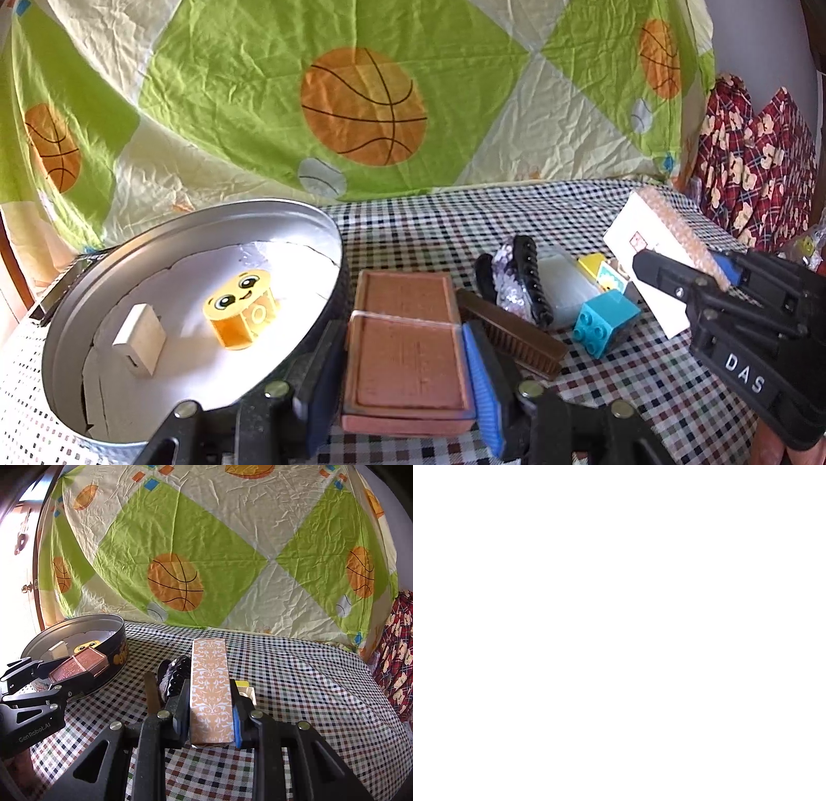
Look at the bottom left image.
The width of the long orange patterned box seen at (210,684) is 2.5 cm.
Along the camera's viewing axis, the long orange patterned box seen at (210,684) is 9.7 cm out.
